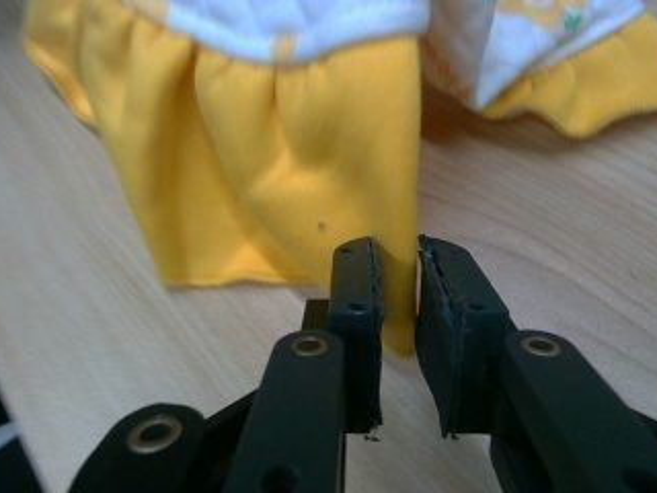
**dress visible? Write 1 for yes and 0 for no.**
1

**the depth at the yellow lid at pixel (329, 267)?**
I don't see a yellow lid.

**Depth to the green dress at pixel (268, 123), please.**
I don't see the green dress anywhere in the frame.

